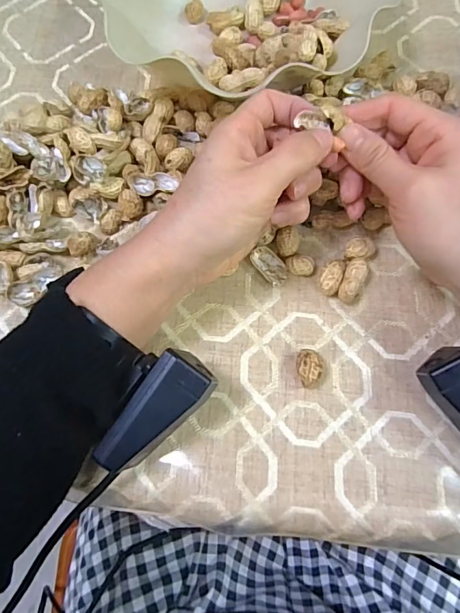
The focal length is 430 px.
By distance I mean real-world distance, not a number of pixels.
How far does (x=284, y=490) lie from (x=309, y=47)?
0.917 feet

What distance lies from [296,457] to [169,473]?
0.07 m

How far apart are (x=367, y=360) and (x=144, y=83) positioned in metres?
0.28

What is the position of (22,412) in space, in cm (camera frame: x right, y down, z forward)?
(-9.8, 4.9, 20.8)

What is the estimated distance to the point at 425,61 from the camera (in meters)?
0.35

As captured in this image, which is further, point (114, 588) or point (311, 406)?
point (114, 588)

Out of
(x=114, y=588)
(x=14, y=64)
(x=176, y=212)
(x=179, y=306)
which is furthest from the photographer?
(x=114, y=588)

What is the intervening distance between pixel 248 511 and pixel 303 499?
1.27 inches

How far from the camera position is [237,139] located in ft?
0.73

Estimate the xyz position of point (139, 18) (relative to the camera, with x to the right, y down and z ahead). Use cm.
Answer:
(-7.4, -23.7, 33.2)

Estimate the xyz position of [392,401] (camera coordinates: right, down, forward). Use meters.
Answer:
(0.101, 0.058, 0.270)

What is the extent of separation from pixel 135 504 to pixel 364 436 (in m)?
0.14

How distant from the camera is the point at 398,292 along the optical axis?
0.29 meters

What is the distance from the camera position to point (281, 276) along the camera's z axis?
0.952ft

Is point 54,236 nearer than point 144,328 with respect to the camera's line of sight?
No

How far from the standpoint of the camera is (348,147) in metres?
0.23

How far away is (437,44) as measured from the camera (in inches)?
13.85

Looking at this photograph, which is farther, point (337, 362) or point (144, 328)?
point (337, 362)

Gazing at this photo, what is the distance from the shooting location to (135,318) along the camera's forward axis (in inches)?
8.96

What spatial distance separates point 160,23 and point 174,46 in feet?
0.08

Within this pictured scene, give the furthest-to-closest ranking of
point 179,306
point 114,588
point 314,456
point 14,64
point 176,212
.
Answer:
1. point 114,588
2. point 14,64
3. point 179,306
4. point 314,456
5. point 176,212

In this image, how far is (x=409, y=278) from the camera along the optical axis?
0.29 meters

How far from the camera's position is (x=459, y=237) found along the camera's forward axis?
0.697 ft
